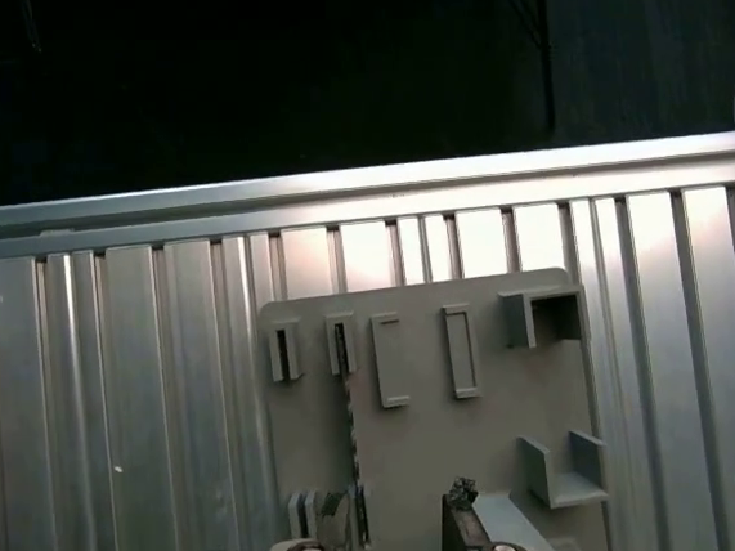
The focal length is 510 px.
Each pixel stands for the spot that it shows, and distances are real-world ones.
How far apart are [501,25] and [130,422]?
118.8 cm

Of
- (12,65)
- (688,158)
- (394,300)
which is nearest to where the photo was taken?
(394,300)

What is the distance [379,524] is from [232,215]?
0.739ft

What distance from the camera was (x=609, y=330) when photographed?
13.59 inches

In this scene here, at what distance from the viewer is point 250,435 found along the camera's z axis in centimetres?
33.1

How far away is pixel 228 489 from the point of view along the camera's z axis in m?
0.33

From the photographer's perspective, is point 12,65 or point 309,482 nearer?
point 309,482

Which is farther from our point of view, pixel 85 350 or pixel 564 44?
pixel 564 44

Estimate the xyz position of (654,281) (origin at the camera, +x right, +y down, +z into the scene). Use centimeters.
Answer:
(19.6, 0.4, 34.9)

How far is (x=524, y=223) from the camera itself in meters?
0.35

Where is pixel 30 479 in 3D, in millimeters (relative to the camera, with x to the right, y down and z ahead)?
(-221, 134, 323)

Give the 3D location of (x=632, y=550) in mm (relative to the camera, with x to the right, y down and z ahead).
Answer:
(177, 184, 334)

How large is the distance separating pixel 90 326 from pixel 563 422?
1.047 feet

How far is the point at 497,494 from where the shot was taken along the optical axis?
12.83 inches

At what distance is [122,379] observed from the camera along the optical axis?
331 millimetres

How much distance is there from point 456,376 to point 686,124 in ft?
3.81

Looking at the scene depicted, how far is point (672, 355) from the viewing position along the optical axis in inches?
13.58

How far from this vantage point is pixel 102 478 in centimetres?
32.6

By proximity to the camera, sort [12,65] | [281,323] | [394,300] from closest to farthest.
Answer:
[281,323]
[394,300]
[12,65]

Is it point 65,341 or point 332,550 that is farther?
point 65,341

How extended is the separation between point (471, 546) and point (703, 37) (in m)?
1.47

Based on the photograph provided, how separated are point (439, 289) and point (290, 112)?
925 mm

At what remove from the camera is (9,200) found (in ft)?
3.68
